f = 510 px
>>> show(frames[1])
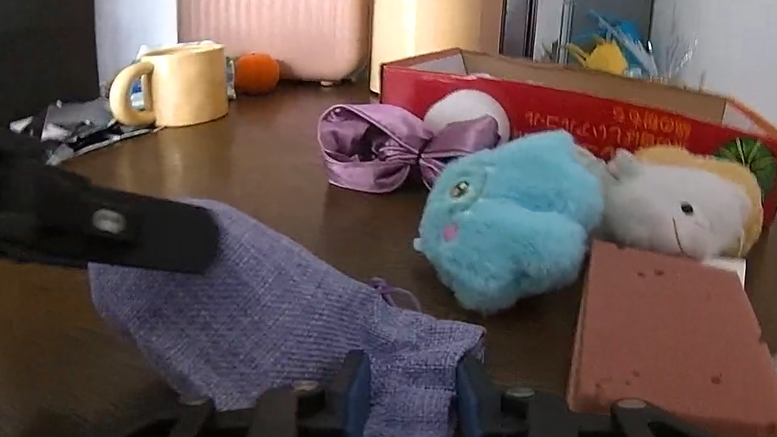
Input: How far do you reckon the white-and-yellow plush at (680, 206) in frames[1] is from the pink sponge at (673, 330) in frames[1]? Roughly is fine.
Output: 9cm
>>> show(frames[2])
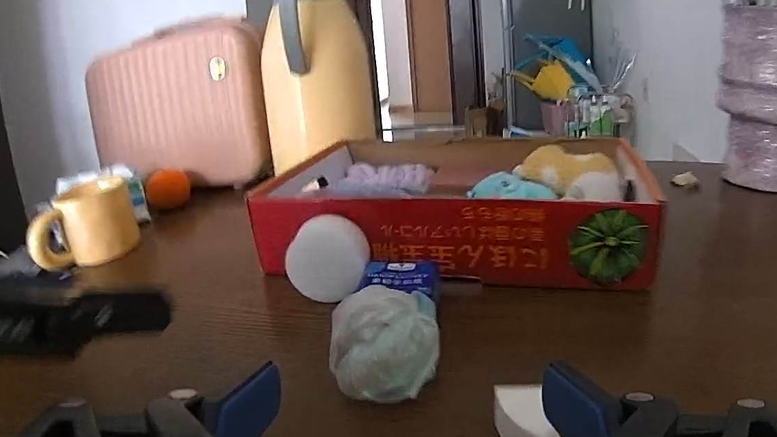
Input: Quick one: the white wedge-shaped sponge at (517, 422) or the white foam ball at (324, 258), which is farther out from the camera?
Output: the white foam ball
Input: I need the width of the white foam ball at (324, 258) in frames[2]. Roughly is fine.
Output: 6cm
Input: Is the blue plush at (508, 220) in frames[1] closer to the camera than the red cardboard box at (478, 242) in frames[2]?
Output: yes
